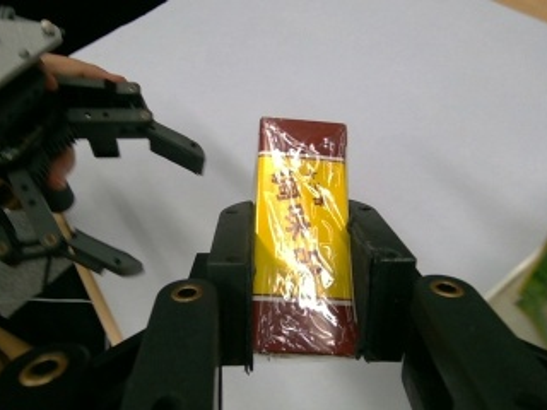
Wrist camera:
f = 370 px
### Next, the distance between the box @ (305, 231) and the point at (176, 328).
5 centimeters

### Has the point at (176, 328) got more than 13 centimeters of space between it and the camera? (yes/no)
no

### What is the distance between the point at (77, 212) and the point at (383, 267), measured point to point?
36 centimeters

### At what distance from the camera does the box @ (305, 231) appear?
10 centimeters

